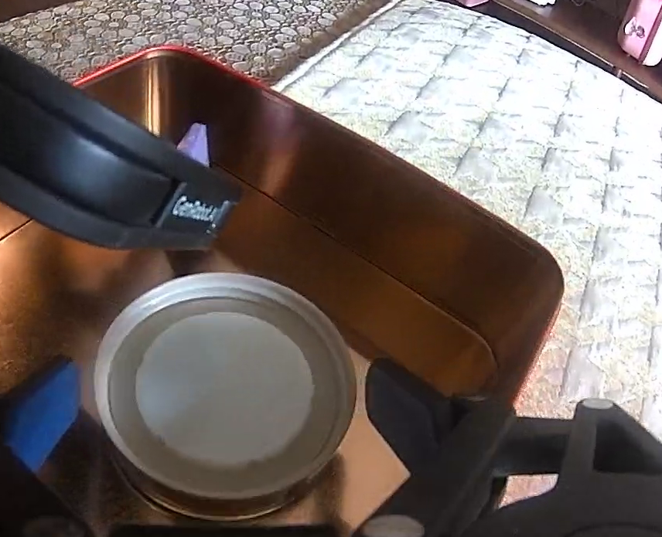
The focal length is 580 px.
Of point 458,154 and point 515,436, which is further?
point 458,154

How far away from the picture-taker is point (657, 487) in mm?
64

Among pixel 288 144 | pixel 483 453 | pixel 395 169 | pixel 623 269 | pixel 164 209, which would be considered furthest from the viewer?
pixel 623 269

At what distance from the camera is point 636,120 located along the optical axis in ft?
1.270

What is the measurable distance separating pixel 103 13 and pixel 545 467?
1.309ft

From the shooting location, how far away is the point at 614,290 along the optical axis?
0.884ft

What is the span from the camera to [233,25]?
1.234 ft

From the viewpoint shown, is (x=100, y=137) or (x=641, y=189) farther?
(x=641, y=189)

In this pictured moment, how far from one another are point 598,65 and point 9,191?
5.774ft

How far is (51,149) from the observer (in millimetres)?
80

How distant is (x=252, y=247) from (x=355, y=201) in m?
0.047

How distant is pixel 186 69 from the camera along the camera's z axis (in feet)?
0.725

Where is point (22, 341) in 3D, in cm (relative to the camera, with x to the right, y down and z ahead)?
(-10.8, 2.7, 18.3)

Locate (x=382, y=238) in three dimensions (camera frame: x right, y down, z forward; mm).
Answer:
(20, -11, 220)

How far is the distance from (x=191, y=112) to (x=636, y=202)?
0.268 meters

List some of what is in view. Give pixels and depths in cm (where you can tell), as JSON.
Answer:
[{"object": "red-rimmed copper tin", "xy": [400, 208], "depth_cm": 20.7}, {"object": "round silver metal lid", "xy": [226, 405]}]

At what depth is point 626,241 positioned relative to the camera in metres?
0.297

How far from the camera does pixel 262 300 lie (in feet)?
0.455
